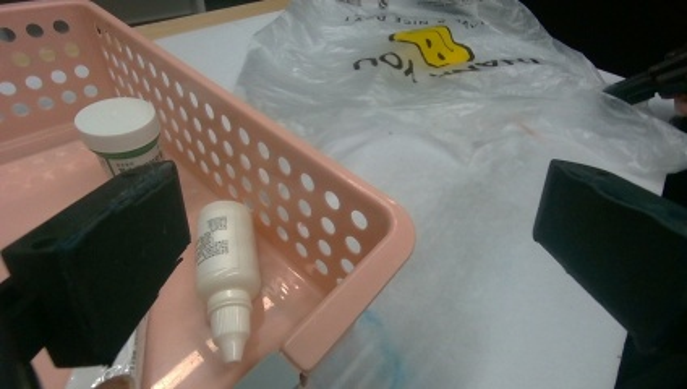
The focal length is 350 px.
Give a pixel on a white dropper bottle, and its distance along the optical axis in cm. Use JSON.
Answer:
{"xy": [222, 271], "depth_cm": 15.9}

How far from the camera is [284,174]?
164 millimetres

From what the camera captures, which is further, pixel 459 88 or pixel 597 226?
pixel 459 88

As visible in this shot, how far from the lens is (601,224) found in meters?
0.07

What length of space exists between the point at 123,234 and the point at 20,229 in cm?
20.1

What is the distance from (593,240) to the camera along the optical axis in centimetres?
6.7

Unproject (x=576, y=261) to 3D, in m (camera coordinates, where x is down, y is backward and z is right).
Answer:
(0.014, -0.072, 0.048)

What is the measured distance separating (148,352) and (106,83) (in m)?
0.21

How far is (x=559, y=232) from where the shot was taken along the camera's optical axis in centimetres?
7.5

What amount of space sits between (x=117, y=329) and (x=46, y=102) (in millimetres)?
273

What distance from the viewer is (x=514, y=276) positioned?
21.2 centimetres

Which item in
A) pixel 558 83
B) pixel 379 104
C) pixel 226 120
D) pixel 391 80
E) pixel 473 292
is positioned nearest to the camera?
pixel 226 120

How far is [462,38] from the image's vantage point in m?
0.48

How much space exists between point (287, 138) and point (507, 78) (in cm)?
35.7

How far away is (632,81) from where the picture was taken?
378mm

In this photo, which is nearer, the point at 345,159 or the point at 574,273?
the point at 574,273

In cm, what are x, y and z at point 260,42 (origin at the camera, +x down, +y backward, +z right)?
(-15.9, -36.7, -8.6)

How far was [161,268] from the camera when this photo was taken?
2.92 inches
